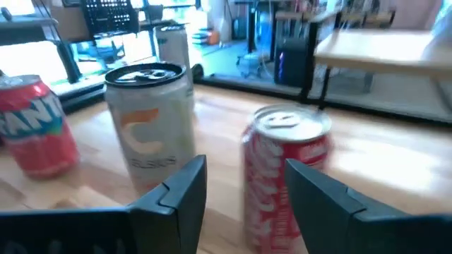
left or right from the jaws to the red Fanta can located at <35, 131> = left
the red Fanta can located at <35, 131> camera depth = 0.263 meters
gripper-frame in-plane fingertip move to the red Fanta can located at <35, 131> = 0.236 meters left / 0.042 meters down
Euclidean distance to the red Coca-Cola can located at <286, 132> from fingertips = 0.051 meters
